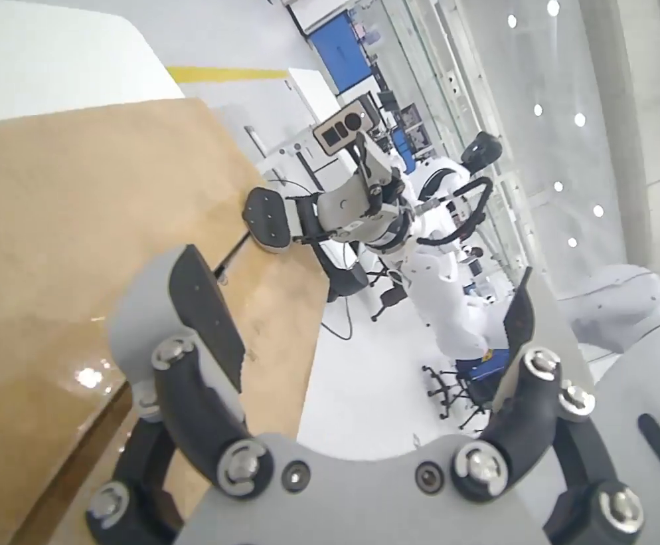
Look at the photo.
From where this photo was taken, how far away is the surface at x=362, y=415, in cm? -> 214.0 centimetres
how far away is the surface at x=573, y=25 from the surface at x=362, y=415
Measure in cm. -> 544.7 centimetres
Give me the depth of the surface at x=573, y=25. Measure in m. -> 3.578 metres
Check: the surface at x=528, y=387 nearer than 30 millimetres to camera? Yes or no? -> no
